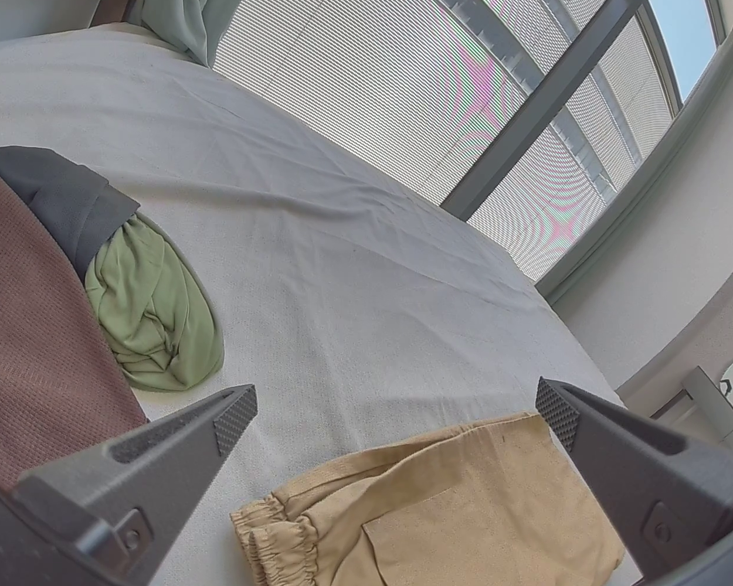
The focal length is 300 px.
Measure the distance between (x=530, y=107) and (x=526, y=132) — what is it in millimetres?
144

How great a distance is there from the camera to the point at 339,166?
809 millimetres

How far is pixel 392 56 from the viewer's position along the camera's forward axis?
0.908 metres

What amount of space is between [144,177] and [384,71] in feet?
3.317

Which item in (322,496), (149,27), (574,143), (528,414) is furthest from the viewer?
(574,143)

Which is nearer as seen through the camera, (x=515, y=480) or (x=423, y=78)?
(x=515, y=480)

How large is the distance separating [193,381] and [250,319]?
94mm

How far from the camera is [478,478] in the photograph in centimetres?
29.7

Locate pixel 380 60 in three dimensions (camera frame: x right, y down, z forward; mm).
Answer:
(39, -851, 909)

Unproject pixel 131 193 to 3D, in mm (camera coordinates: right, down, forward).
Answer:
(-259, -97, 273)

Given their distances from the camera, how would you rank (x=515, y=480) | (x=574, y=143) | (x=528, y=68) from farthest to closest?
(x=574, y=143)
(x=528, y=68)
(x=515, y=480)

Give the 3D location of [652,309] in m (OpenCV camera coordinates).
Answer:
(1.730, 0.184, 1.407)

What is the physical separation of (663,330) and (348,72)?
7.154 ft

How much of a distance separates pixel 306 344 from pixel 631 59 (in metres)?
2.027

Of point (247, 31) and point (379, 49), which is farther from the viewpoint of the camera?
point (379, 49)

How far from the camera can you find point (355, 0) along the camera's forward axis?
2.396 ft

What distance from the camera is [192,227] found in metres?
0.313

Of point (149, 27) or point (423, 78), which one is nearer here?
point (149, 27)

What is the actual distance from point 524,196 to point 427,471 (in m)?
1.579

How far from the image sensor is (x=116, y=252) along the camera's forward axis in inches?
7.53

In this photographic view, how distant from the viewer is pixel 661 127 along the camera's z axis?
4.191 feet

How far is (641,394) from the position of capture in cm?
175.1

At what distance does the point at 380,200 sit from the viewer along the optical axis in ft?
2.721
